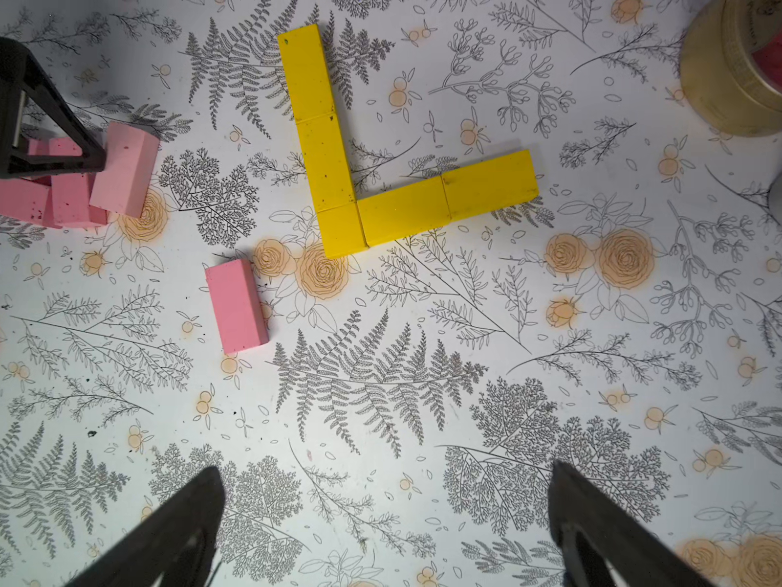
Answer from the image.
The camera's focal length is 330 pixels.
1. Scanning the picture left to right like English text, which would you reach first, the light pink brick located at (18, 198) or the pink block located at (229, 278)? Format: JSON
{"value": "the light pink brick"}
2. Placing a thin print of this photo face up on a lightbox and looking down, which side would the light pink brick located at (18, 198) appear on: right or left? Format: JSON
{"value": "left"}
